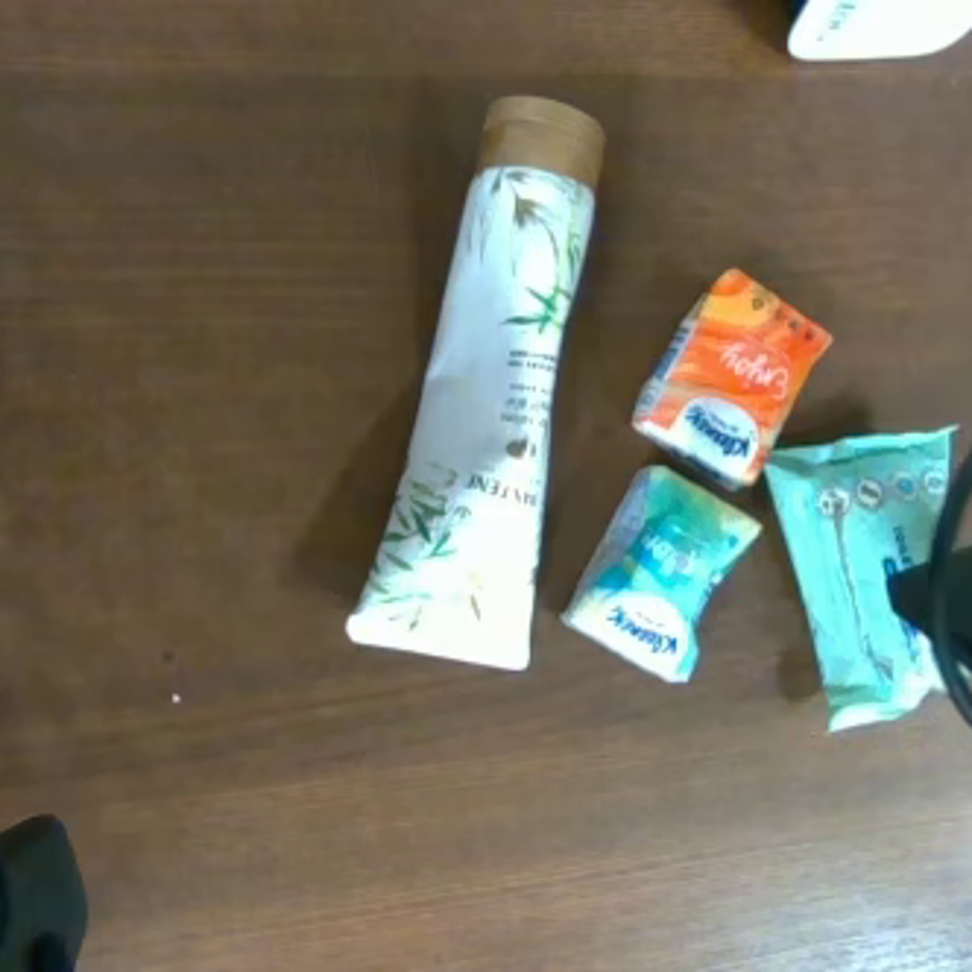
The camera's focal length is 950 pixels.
### Along the approach axis, how far is the green packet at 856,487 ahead of the jaws?
28.4cm

### Relative to my gripper, is the green packet at 856,487 on the left or the right?
Right

